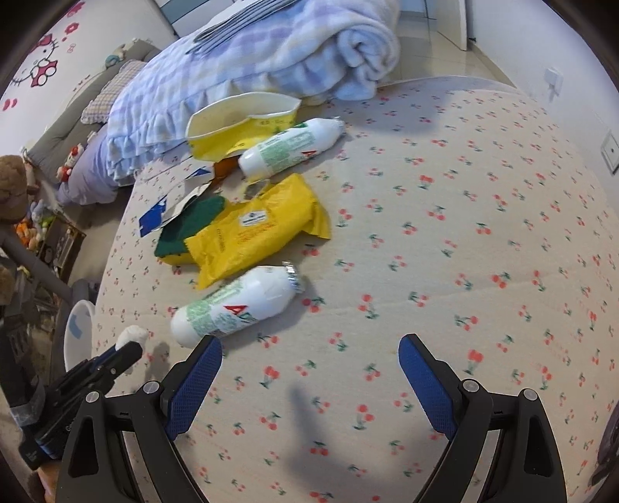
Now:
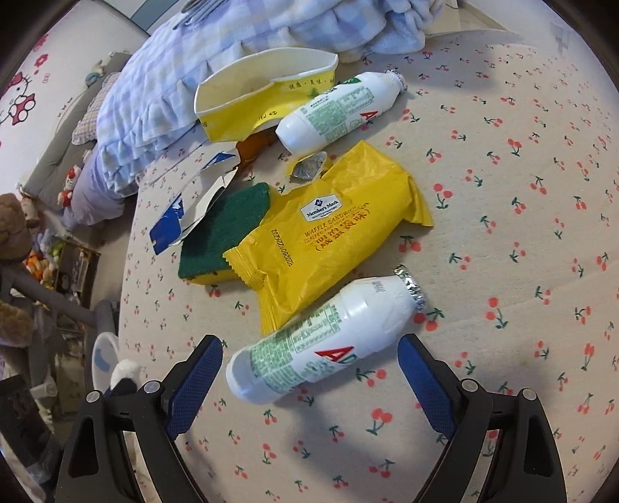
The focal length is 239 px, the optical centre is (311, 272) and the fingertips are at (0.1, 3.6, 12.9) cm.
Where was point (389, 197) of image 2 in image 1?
[294, 215]
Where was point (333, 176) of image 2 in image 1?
[267, 197]
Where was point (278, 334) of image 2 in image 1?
[206, 296]
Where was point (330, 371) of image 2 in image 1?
[233, 324]
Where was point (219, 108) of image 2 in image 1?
[203, 136]
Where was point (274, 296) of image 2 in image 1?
[207, 268]
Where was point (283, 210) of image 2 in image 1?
[227, 217]
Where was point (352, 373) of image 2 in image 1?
[254, 335]
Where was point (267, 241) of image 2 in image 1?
[212, 235]
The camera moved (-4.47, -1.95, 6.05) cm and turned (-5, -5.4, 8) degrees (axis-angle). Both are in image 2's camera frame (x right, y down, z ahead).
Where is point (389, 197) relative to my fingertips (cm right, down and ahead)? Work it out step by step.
In image 1: (294, 215)
Lens distortion: too large to triangulate
Estimated depth ~ 11.8 cm
Right of the camera ~ 4.1 cm
Down from the camera ~ -4.0 cm
Offset = (right, down, depth) - fingertips = (4.1, -4.0, 11.8) - (0.1, 3.6, 12.9) = (4.0, -7.6, -1.1) cm
Between the fingers? no
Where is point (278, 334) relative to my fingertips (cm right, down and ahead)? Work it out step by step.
In image 1: (206, 296)
Lens distortion: small
With the camera's turn undone = (206, 296) rotated by (5, 5.4, -8) degrees = (235, 287)
Disparity in y = 287 - 334 = -47 px
Pixels from centre = 287 - 272 = 15 px
Depth = (focal length * move down - pixels from centre * move ahead) / disparity = (239 * (-1.95) - 15 * 6.05) / (-47) = (-466.05 - 90.75) / (-47) = -556.8 / (-47) = 11.8 cm
Right of the camera = (x - centre x) * depth / focal length = (278 - 311) * 11.8 / 239 = -1.6 cm
Down from the camera = (y - centre y) * depth / focal length = (334 - 272) * 11.8 / 239 = 3.1 cm
Offset = (right, down, depth) - fingertips = (-1.6, 3.1, 11.8) - (0.1, 3.6, 12.9) = (-1.7, -0.5, -1.1) cm
Between the fingers? yes
